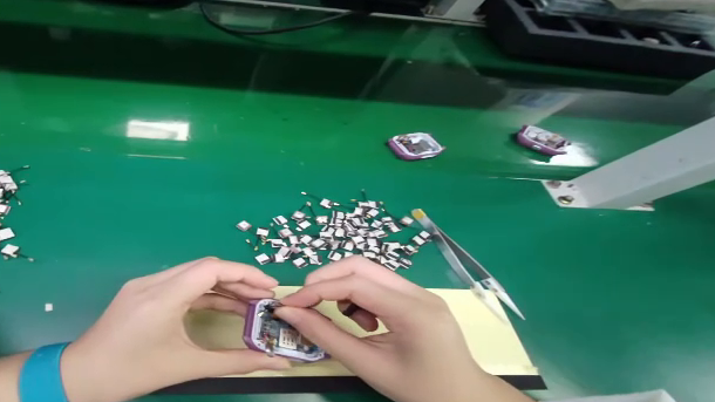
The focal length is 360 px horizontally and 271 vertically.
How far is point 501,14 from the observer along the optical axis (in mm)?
662

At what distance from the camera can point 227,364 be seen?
159 mm

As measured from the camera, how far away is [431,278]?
0.322 m

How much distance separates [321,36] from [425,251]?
0.431m

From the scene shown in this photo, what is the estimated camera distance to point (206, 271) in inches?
6.18

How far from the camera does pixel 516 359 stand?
1.008 feet

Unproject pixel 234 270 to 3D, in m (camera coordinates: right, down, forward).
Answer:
(-0.056, 0.044, 0.167)

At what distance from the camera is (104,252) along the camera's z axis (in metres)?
0.206

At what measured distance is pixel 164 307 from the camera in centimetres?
13.8

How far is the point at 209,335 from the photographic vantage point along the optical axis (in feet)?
0.692

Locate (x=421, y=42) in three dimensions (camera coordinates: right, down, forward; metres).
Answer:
(0.078, -0.327, 0.697)

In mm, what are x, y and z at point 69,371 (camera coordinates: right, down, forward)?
(-122, 103, 121)

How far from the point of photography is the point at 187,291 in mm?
147
